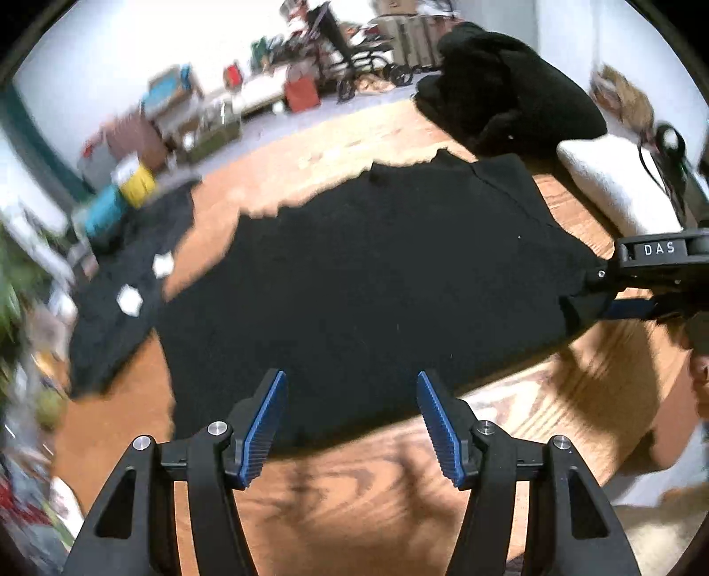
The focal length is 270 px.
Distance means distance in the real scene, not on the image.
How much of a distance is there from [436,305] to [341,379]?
3.46 inches

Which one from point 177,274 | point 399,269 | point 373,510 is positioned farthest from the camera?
point 177,274

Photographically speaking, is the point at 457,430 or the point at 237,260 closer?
the point at 457,430

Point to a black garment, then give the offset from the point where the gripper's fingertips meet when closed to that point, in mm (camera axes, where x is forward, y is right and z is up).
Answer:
[377,283], offset (89, 20, 48)

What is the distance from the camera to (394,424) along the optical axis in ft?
0.566

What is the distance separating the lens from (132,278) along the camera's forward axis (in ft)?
1.127

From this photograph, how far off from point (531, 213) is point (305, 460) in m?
0.291

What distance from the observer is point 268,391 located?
96 millimetres

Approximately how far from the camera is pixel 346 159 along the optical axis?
0.393m

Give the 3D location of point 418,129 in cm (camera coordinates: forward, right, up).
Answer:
(40.1, 11.7, 30.0)

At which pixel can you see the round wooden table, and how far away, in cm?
(364,500), 14.9 cm

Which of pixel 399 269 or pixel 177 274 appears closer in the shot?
pixel 399 269

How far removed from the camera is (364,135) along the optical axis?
1.397 ft

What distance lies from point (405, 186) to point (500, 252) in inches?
4.75

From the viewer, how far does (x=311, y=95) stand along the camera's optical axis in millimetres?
1571

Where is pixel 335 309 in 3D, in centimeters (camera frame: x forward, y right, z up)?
(21.8, -1.4, -0.8)

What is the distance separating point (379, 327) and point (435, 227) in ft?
0.342

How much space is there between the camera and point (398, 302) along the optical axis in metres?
0.207

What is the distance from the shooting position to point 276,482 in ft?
0.544
